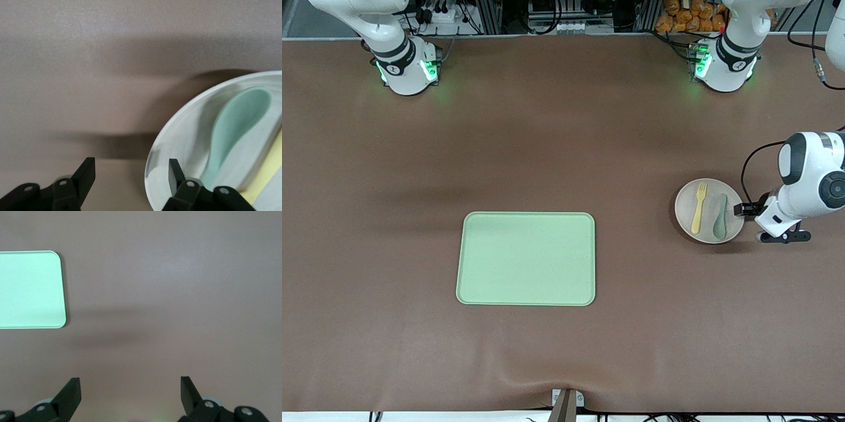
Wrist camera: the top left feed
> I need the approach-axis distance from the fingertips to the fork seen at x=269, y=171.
1 cm
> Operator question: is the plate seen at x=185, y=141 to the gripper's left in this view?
no
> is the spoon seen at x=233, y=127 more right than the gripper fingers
yes
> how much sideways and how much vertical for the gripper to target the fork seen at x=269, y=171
14 cm right / 0 cm down
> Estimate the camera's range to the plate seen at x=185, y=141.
17 cm
